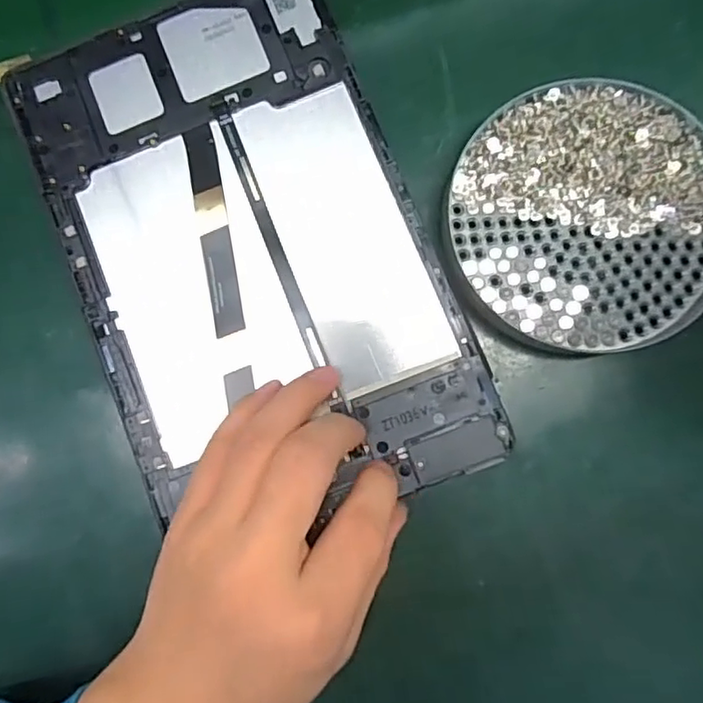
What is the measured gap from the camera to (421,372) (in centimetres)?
26.3

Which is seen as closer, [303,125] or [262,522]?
[262,522]

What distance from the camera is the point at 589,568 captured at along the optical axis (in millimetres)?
275

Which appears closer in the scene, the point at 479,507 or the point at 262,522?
the point at 262,522

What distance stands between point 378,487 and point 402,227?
10.9 centimetres

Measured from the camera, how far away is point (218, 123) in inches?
10.23

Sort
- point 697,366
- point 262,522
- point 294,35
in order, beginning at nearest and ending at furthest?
point 262,522, point 294,35, point 697,366

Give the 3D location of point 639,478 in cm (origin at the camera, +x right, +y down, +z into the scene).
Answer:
(12.1, 5.3, 28.6)

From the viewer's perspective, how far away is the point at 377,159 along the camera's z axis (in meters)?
0.27

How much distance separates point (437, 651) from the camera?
0.905 ft

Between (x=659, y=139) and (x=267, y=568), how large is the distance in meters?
0.23

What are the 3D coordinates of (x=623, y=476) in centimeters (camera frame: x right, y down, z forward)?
(11.5, 5.2, 28.5)

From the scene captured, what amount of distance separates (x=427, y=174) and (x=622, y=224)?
0.08 metres

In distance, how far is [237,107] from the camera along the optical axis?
0.858 feet

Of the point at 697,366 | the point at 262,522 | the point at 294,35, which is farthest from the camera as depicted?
the point at 697,366

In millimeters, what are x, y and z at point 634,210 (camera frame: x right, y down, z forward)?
(117, -61, 271)

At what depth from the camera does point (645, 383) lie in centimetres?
28.7

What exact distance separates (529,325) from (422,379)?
1.98 inches

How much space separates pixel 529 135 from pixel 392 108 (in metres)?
0.06

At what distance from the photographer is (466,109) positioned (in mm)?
284

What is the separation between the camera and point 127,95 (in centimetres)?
25.9

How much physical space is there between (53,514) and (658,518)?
0.27 metres
